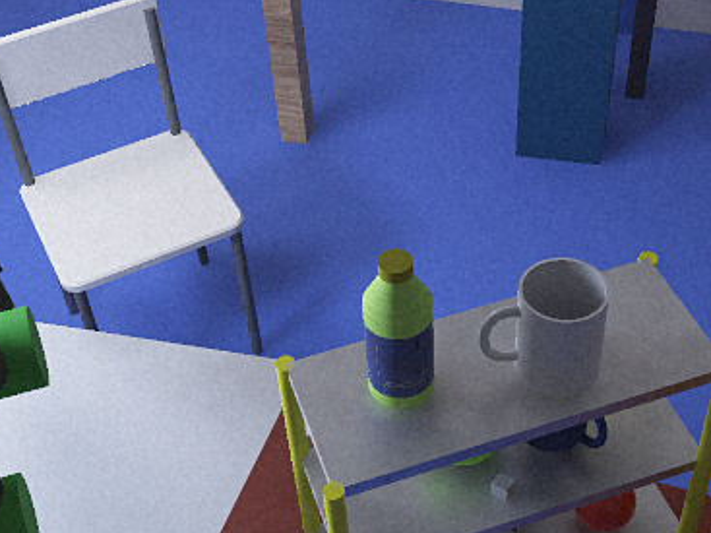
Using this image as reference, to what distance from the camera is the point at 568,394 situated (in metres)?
1.059

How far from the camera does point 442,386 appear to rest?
107.9 centimetres

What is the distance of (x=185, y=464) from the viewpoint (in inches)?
62.30

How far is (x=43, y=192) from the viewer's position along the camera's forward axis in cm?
277.2

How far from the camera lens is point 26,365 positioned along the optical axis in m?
1.323

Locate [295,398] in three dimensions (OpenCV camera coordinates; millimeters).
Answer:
(-59, 130, 1137)

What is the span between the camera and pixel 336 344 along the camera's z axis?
298.4 cm

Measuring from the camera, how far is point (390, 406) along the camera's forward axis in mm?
1065

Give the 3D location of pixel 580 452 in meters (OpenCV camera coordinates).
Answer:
(0.232, 0.192, 1.189)

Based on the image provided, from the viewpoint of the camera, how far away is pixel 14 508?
1308 mm

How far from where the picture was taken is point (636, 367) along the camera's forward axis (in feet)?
3.547
